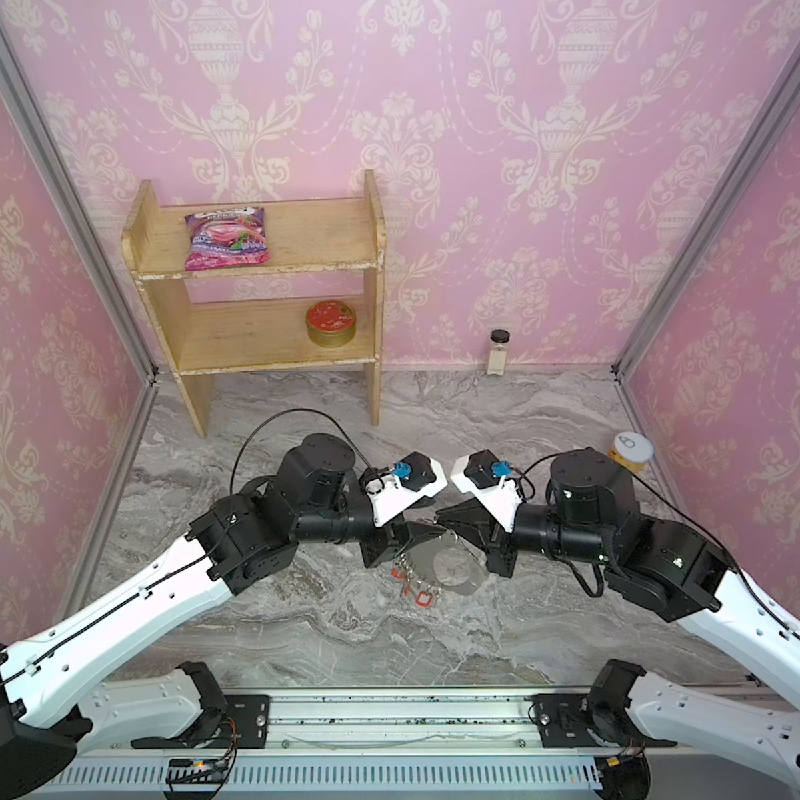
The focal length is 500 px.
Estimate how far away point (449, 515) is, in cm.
60.8
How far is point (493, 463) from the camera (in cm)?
52.4
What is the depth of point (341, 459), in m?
0.49
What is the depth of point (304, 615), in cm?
85.5
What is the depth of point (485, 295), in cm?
110.8
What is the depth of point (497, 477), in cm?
52.2
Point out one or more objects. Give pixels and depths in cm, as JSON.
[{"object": "red gold round tin", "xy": [330, 325], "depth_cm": 96.5}, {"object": "wooden two-tier shelf", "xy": [203, 341], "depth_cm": 99.0}, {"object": "spice jar black lid", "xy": [499, 338], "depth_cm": 117.3}, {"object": "aluminium base rail", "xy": [271, 719], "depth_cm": 76.4}]
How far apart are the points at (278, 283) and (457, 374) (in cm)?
48.3
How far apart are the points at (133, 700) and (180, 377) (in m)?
0.57
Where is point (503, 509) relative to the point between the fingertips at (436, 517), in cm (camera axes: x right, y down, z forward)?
6.6, -2.2, -6.2
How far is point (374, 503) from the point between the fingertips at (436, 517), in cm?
10.7
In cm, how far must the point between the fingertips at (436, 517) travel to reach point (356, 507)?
12.9
